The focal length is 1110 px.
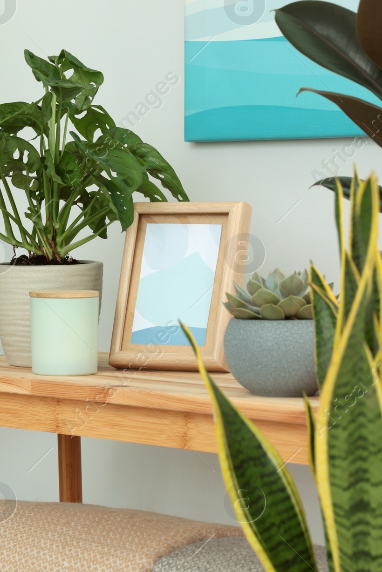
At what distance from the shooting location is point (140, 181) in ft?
4.94

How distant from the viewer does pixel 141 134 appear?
1926 mm

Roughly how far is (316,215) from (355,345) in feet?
2.83

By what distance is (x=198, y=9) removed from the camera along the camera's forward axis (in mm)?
1807

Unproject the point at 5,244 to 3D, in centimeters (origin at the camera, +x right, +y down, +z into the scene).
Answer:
(-35, -8, 209)

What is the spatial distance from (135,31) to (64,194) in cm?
38

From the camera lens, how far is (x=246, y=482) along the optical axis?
948mm

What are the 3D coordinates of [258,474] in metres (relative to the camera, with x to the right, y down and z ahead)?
(0.06, 0.16, 0.95)

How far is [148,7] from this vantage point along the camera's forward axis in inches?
75.3

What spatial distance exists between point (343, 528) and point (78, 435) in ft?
2.45

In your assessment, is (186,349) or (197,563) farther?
(186,349)

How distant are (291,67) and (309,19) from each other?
384 mm

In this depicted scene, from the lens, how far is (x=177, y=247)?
1620 mm

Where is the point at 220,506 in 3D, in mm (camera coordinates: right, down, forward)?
(49, 361, 1803)

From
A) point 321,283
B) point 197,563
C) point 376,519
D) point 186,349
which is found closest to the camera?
point 376,519

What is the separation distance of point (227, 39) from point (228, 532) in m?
0.77

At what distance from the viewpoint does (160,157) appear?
161cm

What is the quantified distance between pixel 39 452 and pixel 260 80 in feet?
2.71

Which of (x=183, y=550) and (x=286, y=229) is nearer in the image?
(x=183, y=550)

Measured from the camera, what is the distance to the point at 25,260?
1653 mm

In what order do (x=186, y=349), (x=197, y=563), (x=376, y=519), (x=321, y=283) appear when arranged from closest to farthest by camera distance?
(x=376, y=519) → (x=321, y=283) → (x=197, y=563) → (x=186, y=349)

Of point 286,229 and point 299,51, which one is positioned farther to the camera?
point 286,229

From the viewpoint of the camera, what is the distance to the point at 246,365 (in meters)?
1.29
